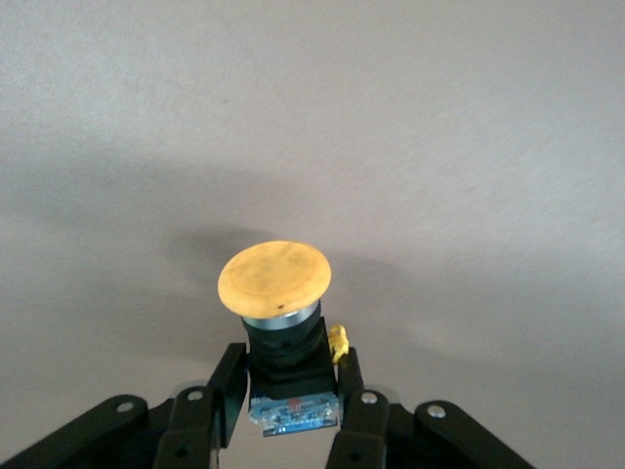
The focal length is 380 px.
Input: Report the depth value at the button located at column 274, row 277.
Output: About 12.7 centimetres from the camera.
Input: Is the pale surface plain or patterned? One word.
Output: Plain
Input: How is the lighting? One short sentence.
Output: The light is soft and uneven, with blurry shadows on the surface.
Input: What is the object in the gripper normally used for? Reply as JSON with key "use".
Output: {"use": "pressing to switch a machine or circuit"}
